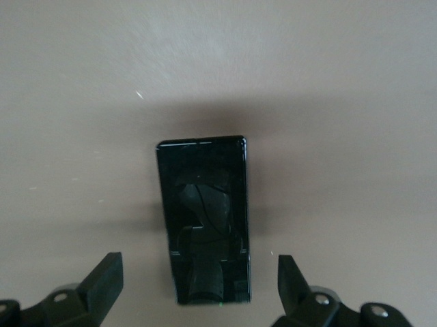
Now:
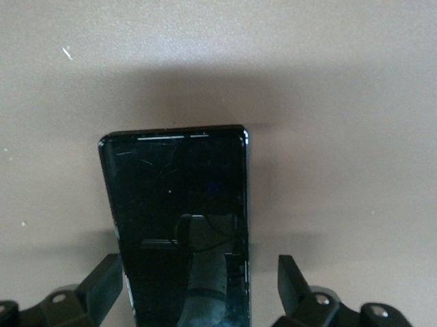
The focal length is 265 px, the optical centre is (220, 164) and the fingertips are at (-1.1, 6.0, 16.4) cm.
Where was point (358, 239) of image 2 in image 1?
[329, 211]
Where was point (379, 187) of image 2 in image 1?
[343, 174]
